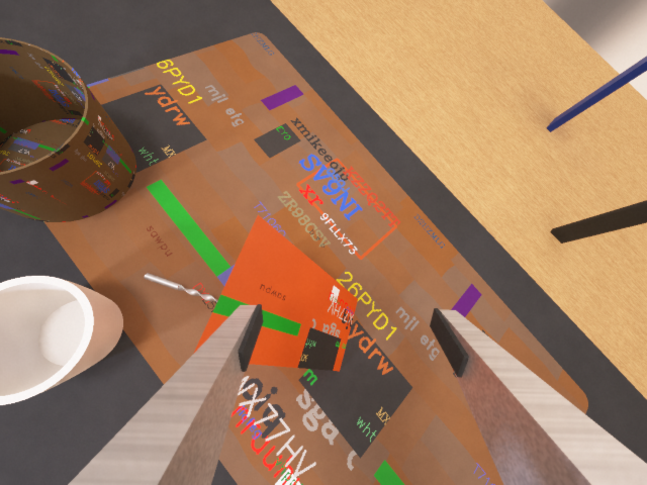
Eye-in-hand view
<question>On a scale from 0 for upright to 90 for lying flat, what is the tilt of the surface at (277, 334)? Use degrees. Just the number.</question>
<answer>41</answer>
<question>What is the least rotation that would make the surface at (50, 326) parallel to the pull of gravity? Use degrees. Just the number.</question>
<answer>89</answer>
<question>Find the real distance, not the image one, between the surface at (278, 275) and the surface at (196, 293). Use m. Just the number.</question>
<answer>0.12</answer>
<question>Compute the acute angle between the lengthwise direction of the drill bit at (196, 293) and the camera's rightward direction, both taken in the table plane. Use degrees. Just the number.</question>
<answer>19</answer>
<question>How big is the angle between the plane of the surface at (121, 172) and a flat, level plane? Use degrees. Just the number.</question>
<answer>88</answer>
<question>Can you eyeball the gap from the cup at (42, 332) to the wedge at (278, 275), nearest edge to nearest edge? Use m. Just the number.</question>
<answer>0.08</answer>
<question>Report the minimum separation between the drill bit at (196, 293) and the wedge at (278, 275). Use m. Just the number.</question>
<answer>0.02</answer>
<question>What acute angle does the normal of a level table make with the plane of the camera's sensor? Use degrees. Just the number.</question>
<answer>68</answer>
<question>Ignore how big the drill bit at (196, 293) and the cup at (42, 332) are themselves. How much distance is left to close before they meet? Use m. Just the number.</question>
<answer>0.03</answer>
